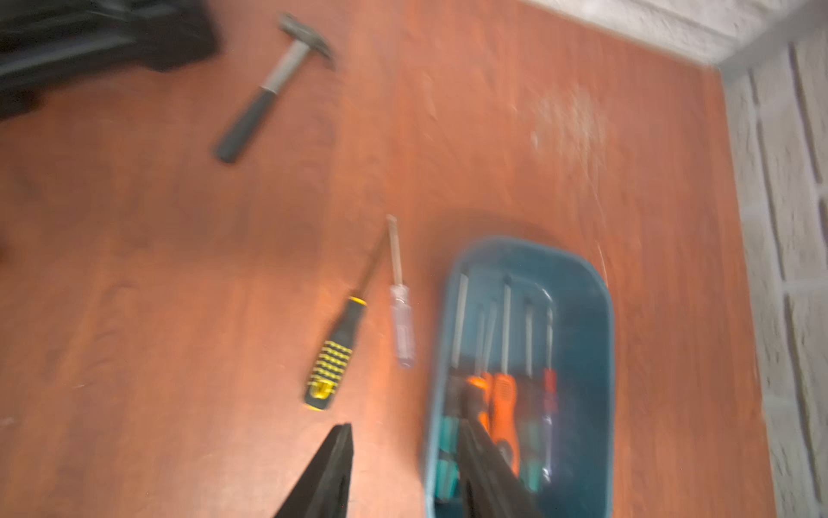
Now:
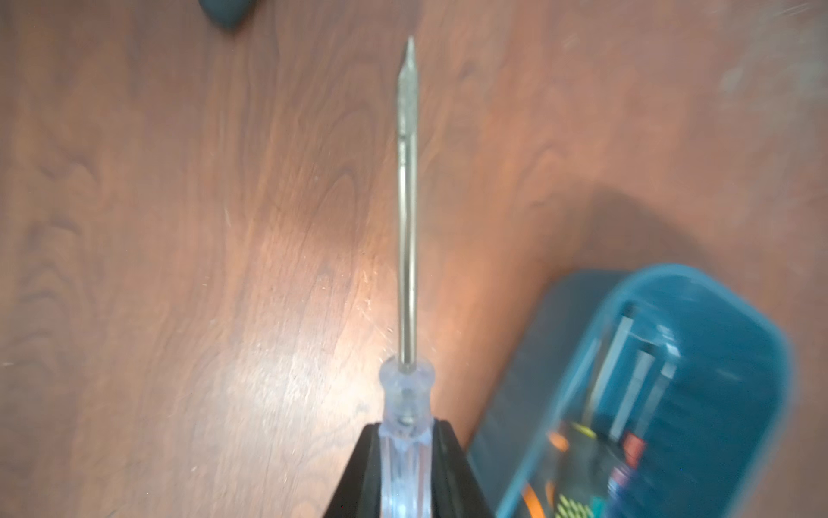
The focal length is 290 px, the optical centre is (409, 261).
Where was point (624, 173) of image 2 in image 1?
[484, 200]
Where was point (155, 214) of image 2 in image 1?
[186, 270]
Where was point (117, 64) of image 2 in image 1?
[167, 190]
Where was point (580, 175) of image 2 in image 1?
[455, 205]
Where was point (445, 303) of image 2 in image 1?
[381, 299]
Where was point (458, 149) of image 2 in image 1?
[373, 203]
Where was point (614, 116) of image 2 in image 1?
[467, 169]
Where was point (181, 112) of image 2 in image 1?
[203, 210]
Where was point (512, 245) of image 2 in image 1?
[420, 255]
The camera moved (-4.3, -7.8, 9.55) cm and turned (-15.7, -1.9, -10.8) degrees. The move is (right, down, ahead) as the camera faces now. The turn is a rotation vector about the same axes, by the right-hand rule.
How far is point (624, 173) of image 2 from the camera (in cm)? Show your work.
Same point in image 1: (484, 200)
Lens distortion: small
Without the rotation = (484, 200) rotated by (15.7, 1.9, 10.8) degrees = (521, 128)
Shift in x = 521 − 624 = -103 px
Pixels from centre = 521 − 409 = 112 px
Depth = (focal length × move right − pixels from centre × move ahead) ÷ shift = (290 × (-4.3) − 112 × 9.55) ÷ (-103) = (-1247 − 1069.6) ÷ (-103) = -2316.6 ÷ (-103) = 22.5 cm
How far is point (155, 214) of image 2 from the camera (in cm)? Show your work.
Same point in image 1: (186, 270)
Lens distortion: small
Without the rotation = (186, 270) rotated by (15.7, 1.9, 10.8) degrees = (200, 147)
Shift in y = 147 − 214 = -67 px
Pixels from centre = 147 − 261 = -114 px
Depth = (focal length × move down − pixels from centre × move ahead) ÷ shift = (290 × (-7.8) − (-114) × 9.55) ÷ (-67) = (-2262 − (-1088.7)) ÷ (-67) = -1173.3 ÷ (-67) = 17.5 cm
